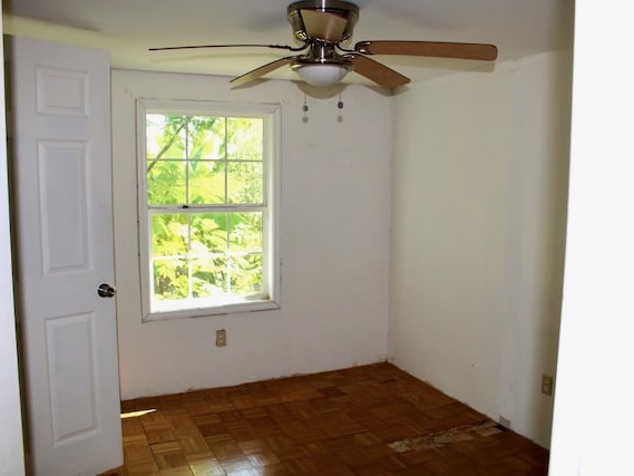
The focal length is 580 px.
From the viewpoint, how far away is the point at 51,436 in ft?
8.34

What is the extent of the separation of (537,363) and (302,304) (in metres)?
1.63

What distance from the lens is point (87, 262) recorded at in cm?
261

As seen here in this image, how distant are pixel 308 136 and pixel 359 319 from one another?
4.59ft

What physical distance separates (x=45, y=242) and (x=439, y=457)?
2.16 m

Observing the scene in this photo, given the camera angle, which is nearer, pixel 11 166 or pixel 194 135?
pixel 11 166

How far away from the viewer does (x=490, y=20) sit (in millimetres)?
2370

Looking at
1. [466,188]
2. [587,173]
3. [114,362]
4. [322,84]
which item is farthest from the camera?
[466,188]

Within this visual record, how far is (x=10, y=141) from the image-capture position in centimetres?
235

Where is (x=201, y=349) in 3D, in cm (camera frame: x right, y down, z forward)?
(-77, 74, 381)

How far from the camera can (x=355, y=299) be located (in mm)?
4267

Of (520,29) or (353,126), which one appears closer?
(520,29)

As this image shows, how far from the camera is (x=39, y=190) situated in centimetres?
243

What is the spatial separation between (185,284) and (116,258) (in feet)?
1.66

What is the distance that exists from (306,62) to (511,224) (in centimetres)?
164

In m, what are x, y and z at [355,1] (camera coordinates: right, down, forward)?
(0.14, -0.87, 2.12)

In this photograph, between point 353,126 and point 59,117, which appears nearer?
point 59,117

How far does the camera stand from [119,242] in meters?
3.52

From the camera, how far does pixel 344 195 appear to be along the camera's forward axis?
414 centimetres

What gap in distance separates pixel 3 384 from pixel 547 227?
2.68 meters

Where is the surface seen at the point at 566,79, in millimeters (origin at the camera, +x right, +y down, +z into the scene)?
(1229, -779, 2855)

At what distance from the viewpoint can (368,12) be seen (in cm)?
228

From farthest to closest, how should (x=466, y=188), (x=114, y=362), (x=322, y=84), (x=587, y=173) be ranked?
(x=466, y=188)
(x=114, y=362)
(x=322, y=84)
(x=587, y=173)
